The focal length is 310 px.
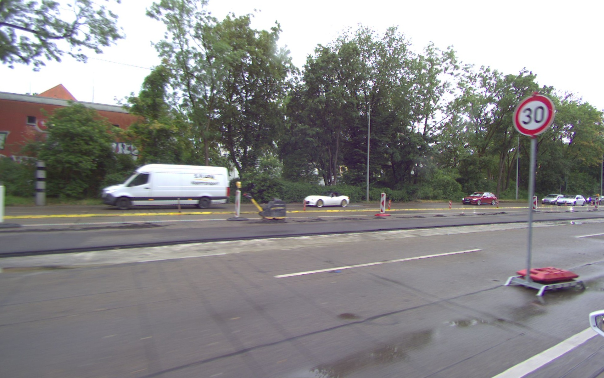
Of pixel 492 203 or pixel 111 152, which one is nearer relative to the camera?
pixel 111 152

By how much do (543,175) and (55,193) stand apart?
200 feet

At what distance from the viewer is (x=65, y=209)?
52.3 feet

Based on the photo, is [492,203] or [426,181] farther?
[426,181]

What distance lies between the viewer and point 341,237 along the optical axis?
9495 mm

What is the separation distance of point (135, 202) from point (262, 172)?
9.98 metres

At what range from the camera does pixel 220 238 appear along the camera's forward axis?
8884mm

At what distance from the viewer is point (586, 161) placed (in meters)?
61.6

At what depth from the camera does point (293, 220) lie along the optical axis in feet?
42.2

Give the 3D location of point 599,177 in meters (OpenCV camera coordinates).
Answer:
(68.27, -3.07, 71.56)

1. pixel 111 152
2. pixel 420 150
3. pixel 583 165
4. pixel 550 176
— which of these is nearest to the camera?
pixel 111 152

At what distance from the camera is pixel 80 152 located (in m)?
18.4

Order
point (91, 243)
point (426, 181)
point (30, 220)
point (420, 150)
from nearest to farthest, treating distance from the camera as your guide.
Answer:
1. point (91, 243)
2. point (30, 220)
3. point (420, 150)
4. point (426, 181)

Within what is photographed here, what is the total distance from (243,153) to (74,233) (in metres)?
18.2

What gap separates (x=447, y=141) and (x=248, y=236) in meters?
45.1

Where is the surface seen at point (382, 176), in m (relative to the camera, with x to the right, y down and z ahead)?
(9.58, -1.73, 38.18)

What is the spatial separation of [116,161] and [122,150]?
587 cm

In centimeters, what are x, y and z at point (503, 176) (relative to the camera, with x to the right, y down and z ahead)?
(3027, -214, 4699)

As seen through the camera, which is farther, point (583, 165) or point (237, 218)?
point (583, 165)

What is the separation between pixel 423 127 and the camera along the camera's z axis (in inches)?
1385

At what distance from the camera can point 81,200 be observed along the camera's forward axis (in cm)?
1881

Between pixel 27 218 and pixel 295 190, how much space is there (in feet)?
58.4

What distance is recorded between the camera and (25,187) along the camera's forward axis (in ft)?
63.0
